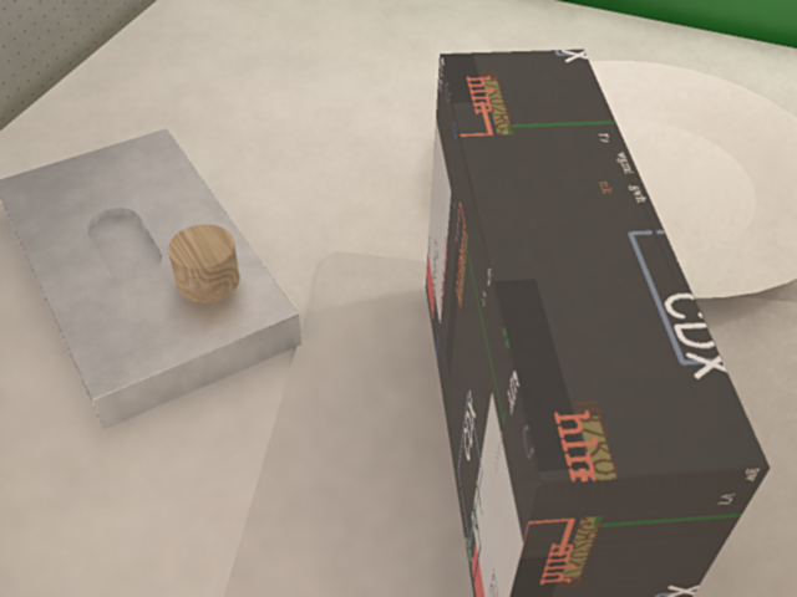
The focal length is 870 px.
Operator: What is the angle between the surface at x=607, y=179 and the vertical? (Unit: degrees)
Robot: 90 deg.
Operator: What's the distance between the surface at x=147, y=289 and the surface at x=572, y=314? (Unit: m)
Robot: 0.290 metres.
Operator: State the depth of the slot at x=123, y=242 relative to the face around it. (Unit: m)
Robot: 0.007 metres.
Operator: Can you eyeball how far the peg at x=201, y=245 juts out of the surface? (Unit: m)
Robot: 0.028 metres.
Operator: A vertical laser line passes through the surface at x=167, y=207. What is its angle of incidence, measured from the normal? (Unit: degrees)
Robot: 0 deg.
